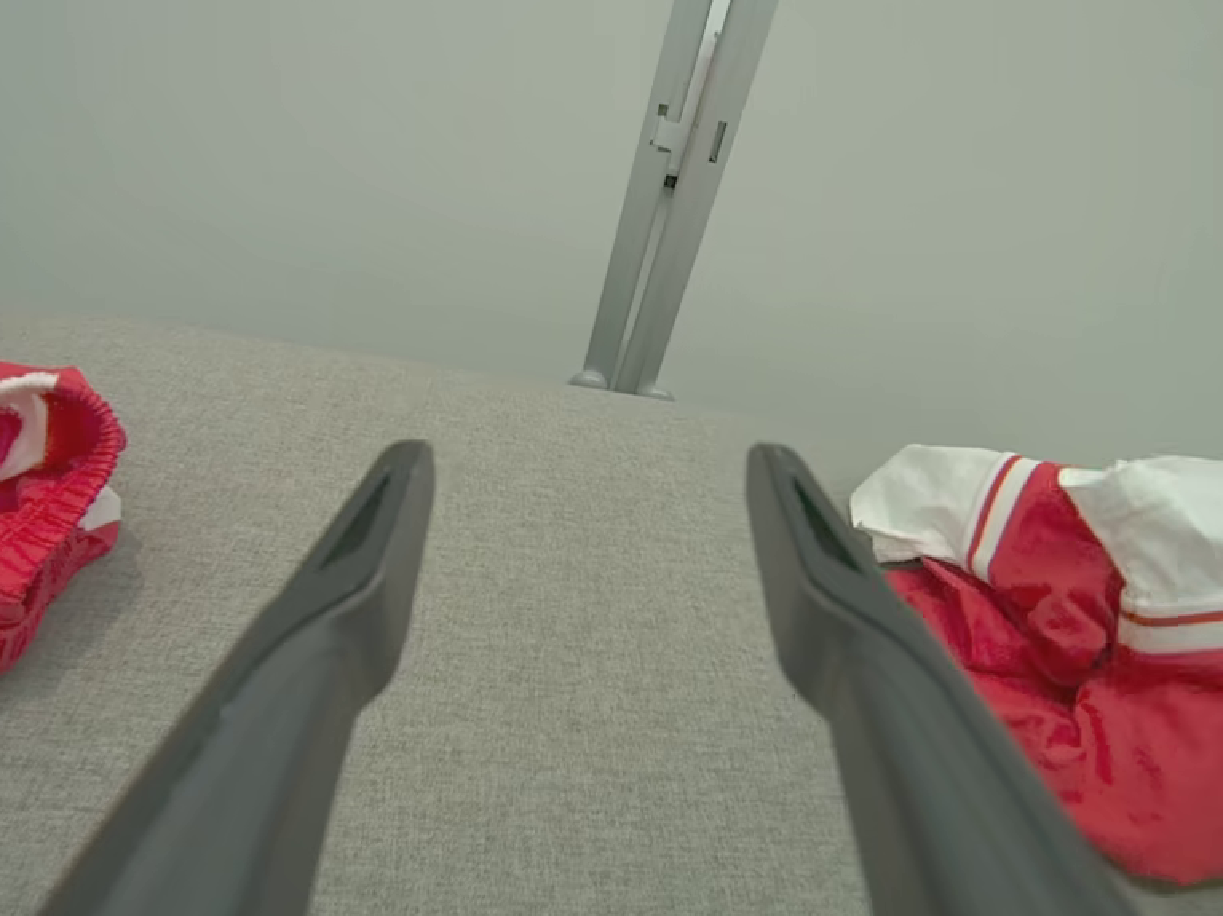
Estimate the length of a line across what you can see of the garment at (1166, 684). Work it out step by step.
Real size ≈ 14.2 cm
Endpoints: (1160, 878), (1175, 458)
Size in the image = √((1175 − 1160)² + (878 − 458)²) = 420 px
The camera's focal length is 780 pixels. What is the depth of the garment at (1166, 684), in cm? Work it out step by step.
Distance = focal length × real size / size in the image = 780 × 14.2 / 420 = 26.4 cm
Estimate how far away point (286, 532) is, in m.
0.298
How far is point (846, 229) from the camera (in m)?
0.748
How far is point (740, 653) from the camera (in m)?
0.292
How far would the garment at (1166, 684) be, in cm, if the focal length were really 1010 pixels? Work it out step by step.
Distance = focal length × real size / size in the image = 1010 × 14.2 / 420 = 34.1 cm
